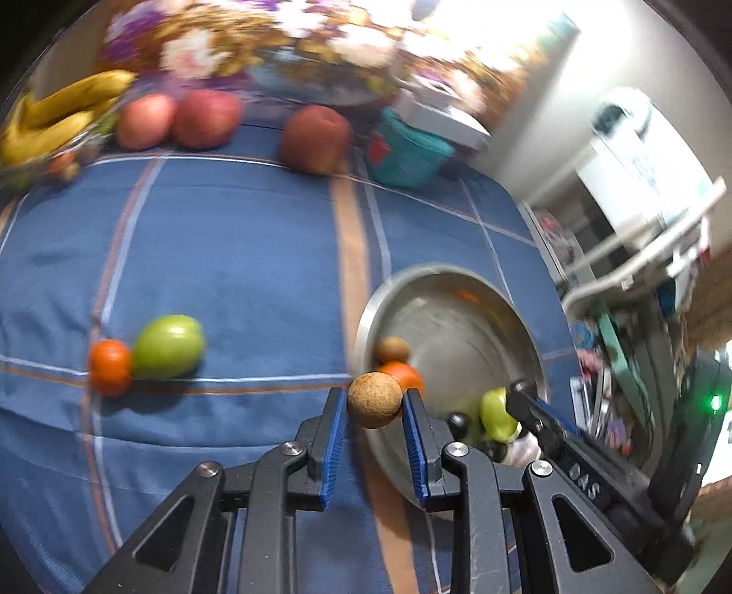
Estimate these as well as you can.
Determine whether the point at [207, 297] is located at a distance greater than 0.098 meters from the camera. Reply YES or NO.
YES
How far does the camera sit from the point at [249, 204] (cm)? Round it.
22 centimeters
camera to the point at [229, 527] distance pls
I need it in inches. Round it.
2 inches
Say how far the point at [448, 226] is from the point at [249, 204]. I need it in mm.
246 millimeters
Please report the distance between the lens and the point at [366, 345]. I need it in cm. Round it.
19 centimeters
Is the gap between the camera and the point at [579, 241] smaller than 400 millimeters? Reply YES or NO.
NO
